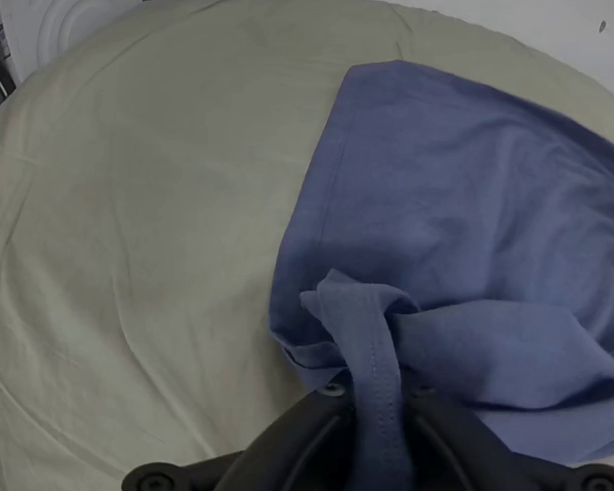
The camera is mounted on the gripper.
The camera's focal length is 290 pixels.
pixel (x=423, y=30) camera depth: 41.0 centimeters
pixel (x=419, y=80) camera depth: 24.8 centimeters
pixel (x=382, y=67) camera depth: 25.6 centimeters
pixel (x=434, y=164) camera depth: 19.4 centimeters
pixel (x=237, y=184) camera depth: 18.6 centimeters
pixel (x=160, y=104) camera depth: 25.1 centimeters
